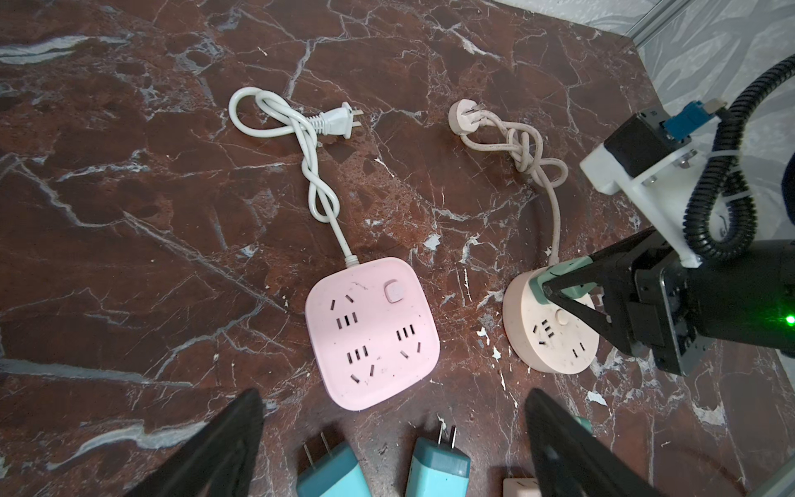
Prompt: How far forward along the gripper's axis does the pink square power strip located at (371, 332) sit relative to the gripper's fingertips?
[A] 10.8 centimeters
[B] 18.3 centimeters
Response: A

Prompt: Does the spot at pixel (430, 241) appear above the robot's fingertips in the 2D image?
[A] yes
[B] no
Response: A

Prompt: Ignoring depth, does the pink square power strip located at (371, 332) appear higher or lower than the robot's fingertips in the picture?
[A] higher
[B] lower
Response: A

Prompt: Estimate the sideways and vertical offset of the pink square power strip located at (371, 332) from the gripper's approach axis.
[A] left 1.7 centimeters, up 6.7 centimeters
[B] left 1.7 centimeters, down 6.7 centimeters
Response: B

